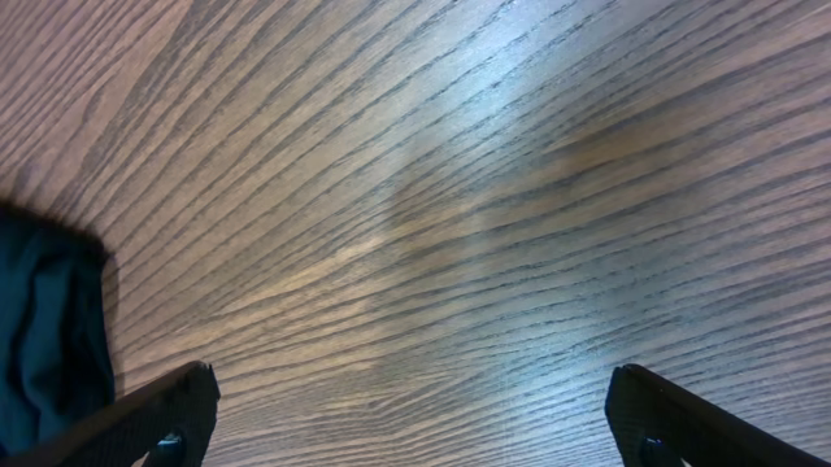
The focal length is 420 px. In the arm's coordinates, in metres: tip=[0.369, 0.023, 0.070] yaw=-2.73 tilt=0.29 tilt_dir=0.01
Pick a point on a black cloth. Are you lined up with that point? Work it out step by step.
Black cloth: at (56, 369)
Going straight down, the gripper lands at: (467, 259)
Error right in the picture ≈ -0.247 m
Error up in the picture ≈ -0.097 m
Picture right, in the arm's axes = (cos(yaw), sin(yaw)) = (cos(-2.73), sin(-2.73)) = (-0.916, -0.400)
Picture up, in the arm's axes = (-sin(yaw), cos(yaw)) = (0.400, -0.916)
Move = error right · picture right + error up · picture up = -0.247 · (-0.916, -0.400) + (-0.097) · (0.400, -0.916) = (0.187, 0.188) m
Goal = tip + move = (0.369, 0.023) + (0.187, 0.188) = (0.556, 0.211) m
Length of the move = √(0.187² + 0.188²) = 0.265 m
Lined up (within 0.02 m)? 0.265 ≥ 0.02, so no
